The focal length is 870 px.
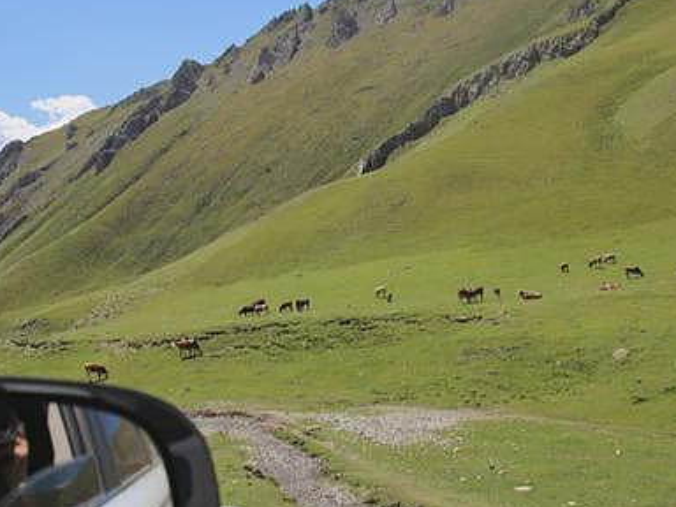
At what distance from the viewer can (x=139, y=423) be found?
11.1 ft

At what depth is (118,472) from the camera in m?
3.84

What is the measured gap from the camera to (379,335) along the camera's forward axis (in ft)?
152

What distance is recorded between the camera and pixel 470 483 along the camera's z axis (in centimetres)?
2062

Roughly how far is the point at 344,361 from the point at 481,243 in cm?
3710

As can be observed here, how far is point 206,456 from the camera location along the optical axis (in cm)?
347

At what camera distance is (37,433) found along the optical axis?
303cm

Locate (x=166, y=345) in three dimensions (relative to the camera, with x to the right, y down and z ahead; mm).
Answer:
(-10447, 5630, 52798)

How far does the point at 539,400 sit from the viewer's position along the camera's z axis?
1286 inches

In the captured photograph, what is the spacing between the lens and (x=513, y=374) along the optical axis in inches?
1441

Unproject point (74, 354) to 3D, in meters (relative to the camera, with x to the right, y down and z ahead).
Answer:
(-17.08, 6.57, 56.17)

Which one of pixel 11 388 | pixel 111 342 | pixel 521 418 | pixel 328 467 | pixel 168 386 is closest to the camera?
pixel 11 388

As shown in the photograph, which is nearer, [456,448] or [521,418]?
[456,448]

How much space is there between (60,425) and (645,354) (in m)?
33.9

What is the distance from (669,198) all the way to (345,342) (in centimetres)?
4309

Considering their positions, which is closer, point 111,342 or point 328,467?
point 328,467

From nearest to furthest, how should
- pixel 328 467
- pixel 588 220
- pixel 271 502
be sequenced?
pixel 271 502, pixel 328 467, pixel 588 220

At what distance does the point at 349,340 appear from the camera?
46588 millimetres

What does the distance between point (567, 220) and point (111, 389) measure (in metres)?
77.8

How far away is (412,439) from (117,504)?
78.0 feet

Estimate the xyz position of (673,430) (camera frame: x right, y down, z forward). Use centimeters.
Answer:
(968, 512, 2537)

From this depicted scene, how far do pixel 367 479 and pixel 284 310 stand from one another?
139 feet

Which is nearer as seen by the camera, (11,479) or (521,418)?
(11,479)
